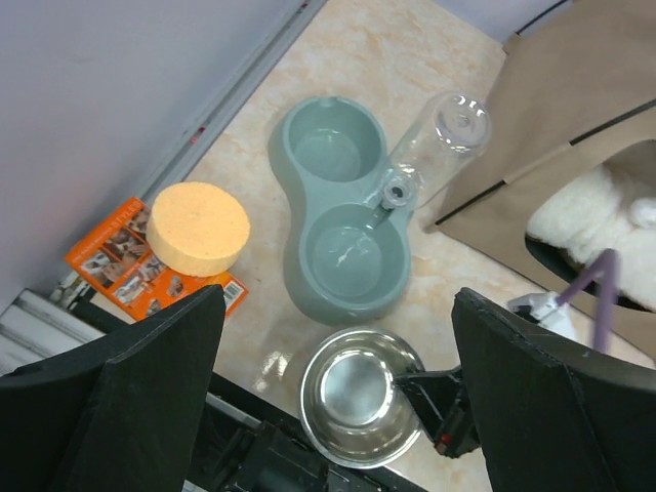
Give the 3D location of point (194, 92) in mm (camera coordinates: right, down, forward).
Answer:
(-187, -207, 535)

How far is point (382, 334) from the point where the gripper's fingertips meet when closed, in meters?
0.278

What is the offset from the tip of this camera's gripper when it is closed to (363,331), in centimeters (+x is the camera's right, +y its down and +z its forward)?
(3.0, 6.9, 26.7)

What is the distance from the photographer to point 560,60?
54.1 centimetres

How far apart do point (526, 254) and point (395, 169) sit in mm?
206

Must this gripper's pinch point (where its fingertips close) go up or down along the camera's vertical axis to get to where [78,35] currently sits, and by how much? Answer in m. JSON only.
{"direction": "up", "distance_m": 0.187}

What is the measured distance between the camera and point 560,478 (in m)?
0.077

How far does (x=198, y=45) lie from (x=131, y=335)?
1.577ft

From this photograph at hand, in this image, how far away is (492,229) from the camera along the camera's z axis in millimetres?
510

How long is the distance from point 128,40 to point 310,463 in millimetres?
409

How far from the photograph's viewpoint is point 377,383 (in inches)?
17.14

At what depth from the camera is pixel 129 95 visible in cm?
41.4

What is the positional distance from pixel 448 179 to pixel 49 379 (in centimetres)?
39.6

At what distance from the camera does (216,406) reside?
43.4 cm

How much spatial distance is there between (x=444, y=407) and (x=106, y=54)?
43.9 centimetres

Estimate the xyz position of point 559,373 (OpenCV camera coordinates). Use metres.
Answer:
(0.043, 0.024, 0.076)

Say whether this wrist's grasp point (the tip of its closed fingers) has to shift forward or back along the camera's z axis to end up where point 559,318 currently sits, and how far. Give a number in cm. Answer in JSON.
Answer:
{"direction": "forward", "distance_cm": 16.4}

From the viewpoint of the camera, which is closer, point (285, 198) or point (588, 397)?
point (588, 397)

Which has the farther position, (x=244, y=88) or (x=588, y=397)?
(x=244, y=88)

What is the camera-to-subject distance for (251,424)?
43.7cm

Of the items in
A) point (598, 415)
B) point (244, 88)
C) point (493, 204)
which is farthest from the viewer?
point (244, 88)

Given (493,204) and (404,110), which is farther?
(404,110)

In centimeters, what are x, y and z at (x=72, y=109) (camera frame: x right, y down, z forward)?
(-23.2, -12.2, 35.1)

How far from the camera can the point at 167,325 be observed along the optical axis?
0.340 ft

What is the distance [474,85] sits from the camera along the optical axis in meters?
0.663

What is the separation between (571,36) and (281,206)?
1.522ft

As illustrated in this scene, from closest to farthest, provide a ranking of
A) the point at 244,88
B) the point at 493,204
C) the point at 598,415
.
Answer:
the point at 598,415 → the point at 493,204 → the point at 244,88
